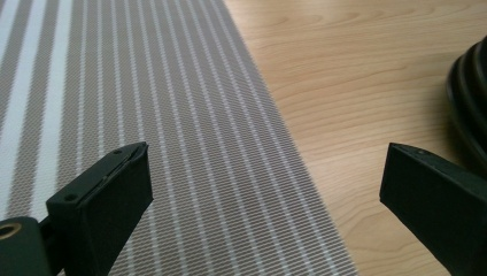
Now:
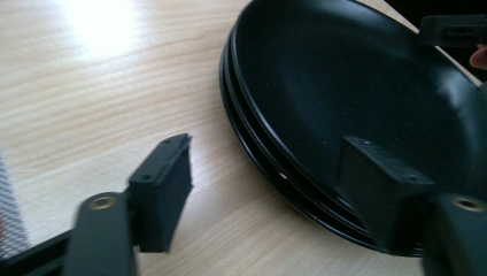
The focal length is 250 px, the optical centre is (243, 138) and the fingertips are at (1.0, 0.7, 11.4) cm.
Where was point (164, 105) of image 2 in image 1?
[388, 122]
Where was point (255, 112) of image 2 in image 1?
out of view
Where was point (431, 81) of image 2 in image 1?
out of view
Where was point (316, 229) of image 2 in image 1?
out of view
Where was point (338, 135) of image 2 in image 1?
out of view
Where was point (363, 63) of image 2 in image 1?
out of view
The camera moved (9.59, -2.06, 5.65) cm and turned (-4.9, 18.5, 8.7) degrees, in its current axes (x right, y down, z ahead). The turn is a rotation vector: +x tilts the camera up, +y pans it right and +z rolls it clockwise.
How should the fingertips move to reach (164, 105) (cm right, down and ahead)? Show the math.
In image 1: (388, 122)
Lens distortion: small
Without the rotation = (388, 122) rotated by (4.9, -18.5, -8.7) degrees = (291, 90)
Parallax in x = 291 - 164 = 127 px
Pixels from centre = 291 - 243 = 48 px
Depth = (focal length * move right - pixels from centre * move ahead) / parallax = (250 * 9.59 - 48 * 5.65) / 127 = (2397.5 - 271.2) / 127 = 2126.3 / 127 = 16.7 cm
Right of the camera = (x - centre x) * depth / focal length = (164 - 243) * 16.7 / 250 = -5.3 cm
Down from the camera = (y - centre y) * depth / focal length = (105 - 138) * 16.7 / 250 = -2.2 cm
Offset = (right, down, depth) - fingertips = (-5.3, -2.2, 16.7) - (1.0, 0.7, 11.4) = (-6.3, -2.9, 5.3) cm
Between the fingers? no
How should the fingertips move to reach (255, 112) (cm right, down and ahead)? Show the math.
In image 1: out of view, so can't triangulate
Estimated depth ≈ 11.9 cm
Right of the camera = (x - centre x) * depth / focal length = (255 - 243) * 11.9 / 250 = 0.6 cm
Down from the camera = (y - centre y) * depth / focal length = (112 - 138) * 11.9 / 250 = -1.2 cm
Offset = (right, down, depth) - fingertips = (0.6, -1.2, 11.9) - (1.0, 0.7, 11.4) = (-0.4, -1.9, 0.5) cm
Between the fingers? maybe
